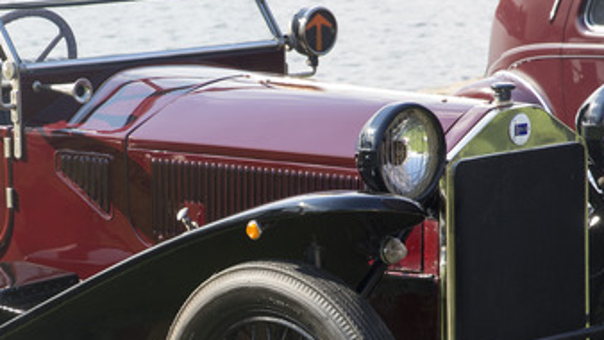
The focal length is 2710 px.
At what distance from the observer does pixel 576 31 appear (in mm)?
12679

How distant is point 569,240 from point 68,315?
61.5 inches

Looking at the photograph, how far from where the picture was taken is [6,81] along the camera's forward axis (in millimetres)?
8336

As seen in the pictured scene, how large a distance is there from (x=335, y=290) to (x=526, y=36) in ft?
22.6

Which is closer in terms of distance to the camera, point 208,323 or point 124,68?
point 208,323

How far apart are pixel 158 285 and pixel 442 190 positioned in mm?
1295

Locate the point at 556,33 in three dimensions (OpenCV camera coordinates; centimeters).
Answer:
(119, -64, 1281)

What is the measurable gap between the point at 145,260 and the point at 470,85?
19.7ft

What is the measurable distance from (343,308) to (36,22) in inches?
111

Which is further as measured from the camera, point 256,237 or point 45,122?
point 45,122

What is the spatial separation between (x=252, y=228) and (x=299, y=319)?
30cm

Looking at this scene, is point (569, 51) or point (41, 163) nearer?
point (41, 163)

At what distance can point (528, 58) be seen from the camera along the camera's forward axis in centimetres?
1306

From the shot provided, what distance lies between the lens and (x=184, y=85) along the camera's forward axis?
8.35 m

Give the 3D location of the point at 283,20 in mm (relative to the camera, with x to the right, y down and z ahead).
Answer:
(-277, -2188, 39909)

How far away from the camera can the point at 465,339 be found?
673cm

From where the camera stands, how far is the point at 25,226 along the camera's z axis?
8.43 metres

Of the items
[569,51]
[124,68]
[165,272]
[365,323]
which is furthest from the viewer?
[569,51]

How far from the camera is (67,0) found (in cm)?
896

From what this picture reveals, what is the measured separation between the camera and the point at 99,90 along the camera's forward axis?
8483 millimetres

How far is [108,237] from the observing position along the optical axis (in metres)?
8.17

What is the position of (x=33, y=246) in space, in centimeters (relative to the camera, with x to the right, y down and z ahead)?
(-84, 24, 843)

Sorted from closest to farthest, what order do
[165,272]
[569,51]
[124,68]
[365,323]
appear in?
1. [365,323]
2. [165,272]
3. [124,68]
4. [569,51]
